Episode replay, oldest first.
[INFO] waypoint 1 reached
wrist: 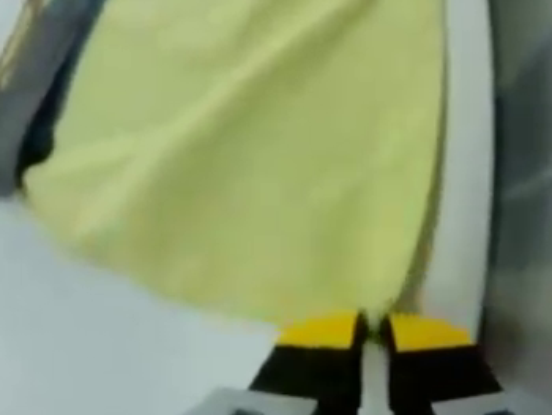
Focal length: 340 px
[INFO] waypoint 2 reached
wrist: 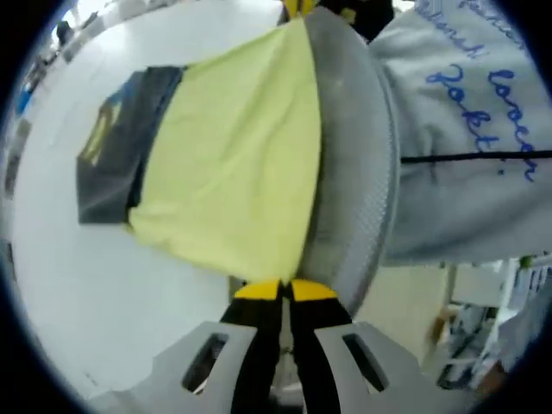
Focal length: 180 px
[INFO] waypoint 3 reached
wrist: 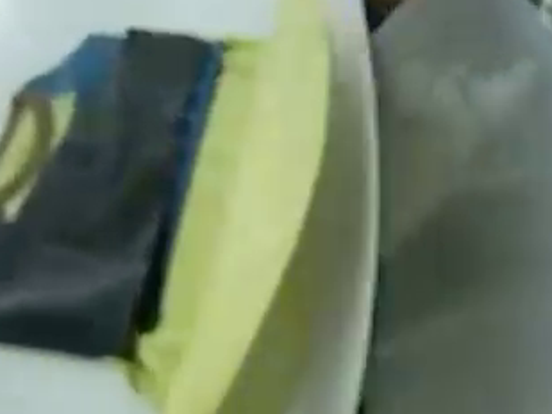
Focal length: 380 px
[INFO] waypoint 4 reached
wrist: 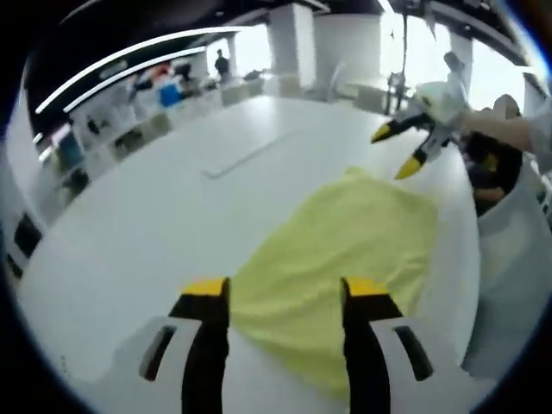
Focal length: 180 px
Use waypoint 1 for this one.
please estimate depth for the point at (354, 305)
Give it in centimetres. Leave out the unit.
12.4
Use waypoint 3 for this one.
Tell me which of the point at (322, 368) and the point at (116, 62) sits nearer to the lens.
point at (322, 368)
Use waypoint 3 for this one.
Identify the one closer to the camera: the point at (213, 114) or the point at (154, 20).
point at (213, 114)
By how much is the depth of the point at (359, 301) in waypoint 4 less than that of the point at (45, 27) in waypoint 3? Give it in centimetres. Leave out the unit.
30.5
